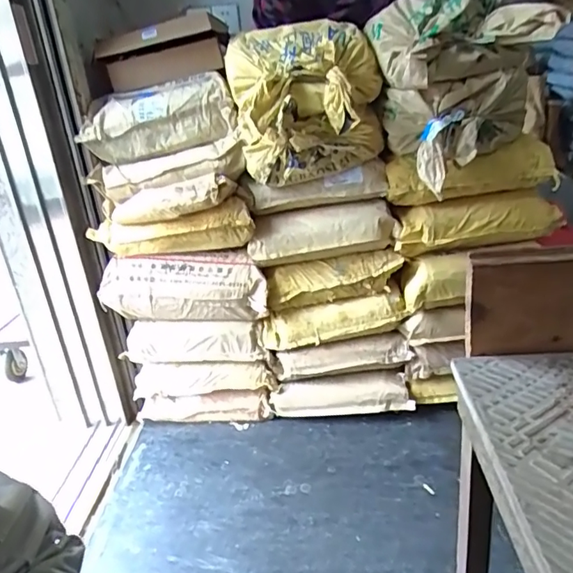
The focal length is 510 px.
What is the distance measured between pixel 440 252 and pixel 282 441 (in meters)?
0.70

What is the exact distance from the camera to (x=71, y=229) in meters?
1.37

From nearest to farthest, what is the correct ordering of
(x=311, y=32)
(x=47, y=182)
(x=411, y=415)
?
(x=311, y=32), (x=47, y=182), (x=411, y=415)

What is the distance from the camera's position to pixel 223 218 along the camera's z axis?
133.7cm

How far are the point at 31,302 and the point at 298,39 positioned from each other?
101.3cm

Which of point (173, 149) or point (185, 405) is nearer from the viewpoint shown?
point (173, 149)

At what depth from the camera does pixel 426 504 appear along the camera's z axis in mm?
1246

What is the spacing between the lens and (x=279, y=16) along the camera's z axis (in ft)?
4.47

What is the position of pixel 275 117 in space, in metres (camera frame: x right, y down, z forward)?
(-0.025, -0.385, 1.165)

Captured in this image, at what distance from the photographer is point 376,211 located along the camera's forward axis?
137.9 cm

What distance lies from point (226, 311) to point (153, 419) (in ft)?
1.47

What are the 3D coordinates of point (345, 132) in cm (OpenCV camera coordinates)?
(14.3, -37.4, 124.0)

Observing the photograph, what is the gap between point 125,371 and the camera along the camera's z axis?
1.53 m

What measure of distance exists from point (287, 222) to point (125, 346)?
23.46 inches

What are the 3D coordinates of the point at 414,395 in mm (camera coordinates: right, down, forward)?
(381, 324, 1524)

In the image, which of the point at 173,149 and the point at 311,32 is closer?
the point at 311,32

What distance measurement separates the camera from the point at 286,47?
119.3 cm

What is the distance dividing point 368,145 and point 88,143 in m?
0.71

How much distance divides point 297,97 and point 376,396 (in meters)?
0.85

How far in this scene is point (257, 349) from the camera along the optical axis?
1.50 metres

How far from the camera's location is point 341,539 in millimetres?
1183

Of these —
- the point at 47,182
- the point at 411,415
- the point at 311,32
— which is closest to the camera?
the point at 311,32

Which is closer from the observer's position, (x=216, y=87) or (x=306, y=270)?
(x=216, y=87)
